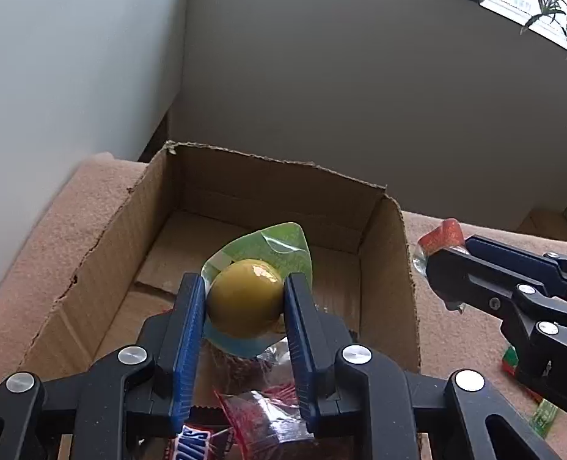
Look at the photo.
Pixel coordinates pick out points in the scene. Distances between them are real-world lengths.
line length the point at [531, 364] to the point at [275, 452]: 0.11 m
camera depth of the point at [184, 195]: 0.27 m
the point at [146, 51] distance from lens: 0.44 m
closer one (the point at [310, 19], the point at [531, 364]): The point at [531, 364]
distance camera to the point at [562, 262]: 0.14 m
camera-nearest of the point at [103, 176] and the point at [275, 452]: The point at [275, 452]
